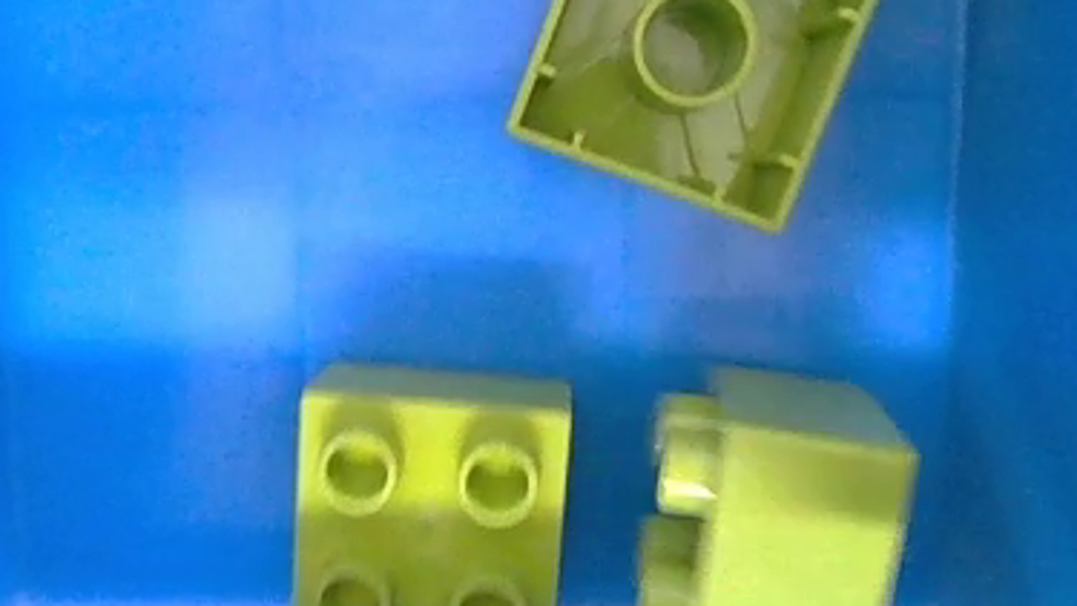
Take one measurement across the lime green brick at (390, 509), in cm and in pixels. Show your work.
True size ~ 3.1 cm
Edges: (297, 502), (560, 523)
Size in the image = sqrt((560 - 297)**2 + (523 - 502)**2) = 264 px
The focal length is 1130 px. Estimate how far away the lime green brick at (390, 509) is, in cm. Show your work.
Distance from the camera = focal length * true size / size in the image = 1130 * 3.1 / 264 = 13.3 cm
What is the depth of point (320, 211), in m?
0.146
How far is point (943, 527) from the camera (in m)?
0.144
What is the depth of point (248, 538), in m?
0.155
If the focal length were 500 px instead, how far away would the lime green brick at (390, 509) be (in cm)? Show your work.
Distance from the camera = focal length * true size / size in the image = 500 * 3.1 / 264 = 5.9 cm
